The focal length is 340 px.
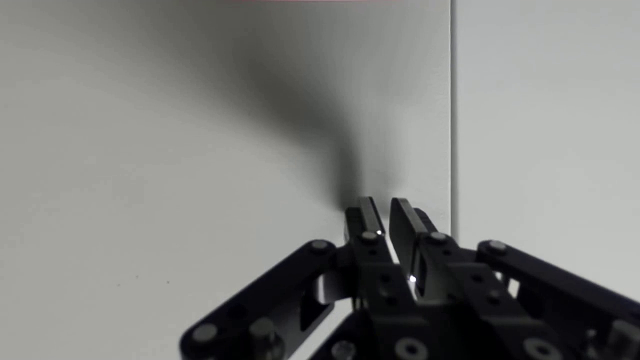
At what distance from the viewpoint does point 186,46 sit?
7.23 inches

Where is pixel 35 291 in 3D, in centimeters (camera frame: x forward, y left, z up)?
(18.4, 14.9, -6.0)

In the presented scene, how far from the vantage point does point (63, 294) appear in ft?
0.607

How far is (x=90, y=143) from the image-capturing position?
181mm

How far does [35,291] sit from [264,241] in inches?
4.89

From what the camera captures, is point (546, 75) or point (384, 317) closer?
point (384, 317)

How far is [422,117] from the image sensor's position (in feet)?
0.641

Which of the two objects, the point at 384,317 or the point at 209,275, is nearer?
the point at 384,317

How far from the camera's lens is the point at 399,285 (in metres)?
0.092

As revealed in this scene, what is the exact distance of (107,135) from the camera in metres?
0.182

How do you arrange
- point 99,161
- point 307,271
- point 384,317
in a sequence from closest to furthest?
point 384,317 < point 307,271 < point 99,161

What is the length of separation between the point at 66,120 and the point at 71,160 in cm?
2.1

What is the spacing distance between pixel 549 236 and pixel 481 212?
4.4cm

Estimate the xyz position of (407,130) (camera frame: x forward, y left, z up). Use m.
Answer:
(0.195, -0.053, 0.028)

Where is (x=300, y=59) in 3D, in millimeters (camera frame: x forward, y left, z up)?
(189, 8, 66)

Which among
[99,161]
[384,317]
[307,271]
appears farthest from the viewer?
[99,161]

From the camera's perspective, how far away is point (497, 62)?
8.12 inches

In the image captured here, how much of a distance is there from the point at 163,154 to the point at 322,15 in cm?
11.6

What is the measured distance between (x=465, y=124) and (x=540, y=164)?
0.052 m

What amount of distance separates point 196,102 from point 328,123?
2.84 inches

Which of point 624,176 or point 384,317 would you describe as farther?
point 624,176

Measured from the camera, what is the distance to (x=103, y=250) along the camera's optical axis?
185 mm

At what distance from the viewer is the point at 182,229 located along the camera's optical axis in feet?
0.618
